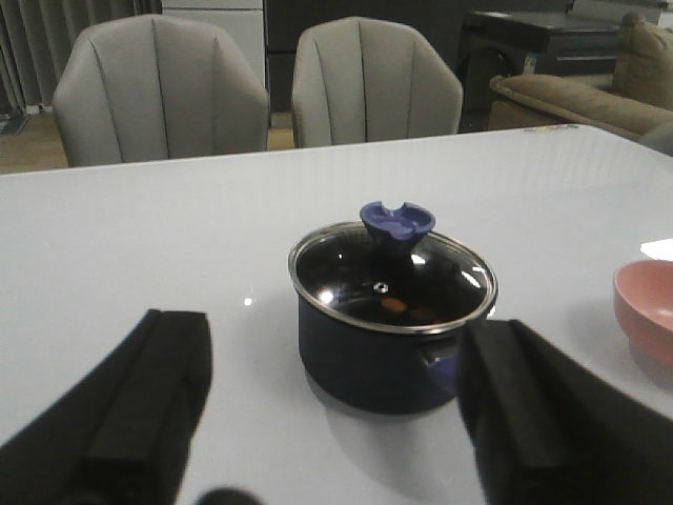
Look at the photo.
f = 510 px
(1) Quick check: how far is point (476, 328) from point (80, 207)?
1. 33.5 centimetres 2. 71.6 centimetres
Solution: 2
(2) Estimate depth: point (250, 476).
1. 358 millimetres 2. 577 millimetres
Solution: 1
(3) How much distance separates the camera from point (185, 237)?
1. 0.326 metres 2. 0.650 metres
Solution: 2
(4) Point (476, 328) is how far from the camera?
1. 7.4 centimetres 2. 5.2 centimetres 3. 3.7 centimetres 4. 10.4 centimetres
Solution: 4
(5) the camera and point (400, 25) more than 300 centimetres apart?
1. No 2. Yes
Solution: 1
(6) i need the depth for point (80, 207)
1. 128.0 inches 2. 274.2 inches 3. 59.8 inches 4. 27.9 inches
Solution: 4
